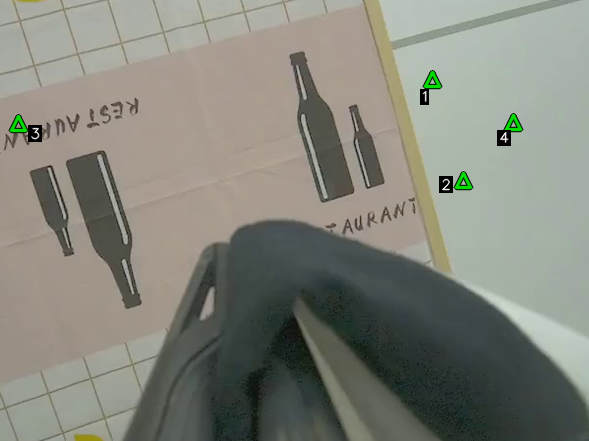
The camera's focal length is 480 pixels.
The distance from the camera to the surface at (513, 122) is sixty-nine centimetres.
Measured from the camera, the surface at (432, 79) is sixty-two centimetres away.
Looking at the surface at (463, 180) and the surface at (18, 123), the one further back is the surface at (463, 180).
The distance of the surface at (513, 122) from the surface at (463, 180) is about thirteen centimetres.
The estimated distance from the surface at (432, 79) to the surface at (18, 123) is forty-seven centimetres.
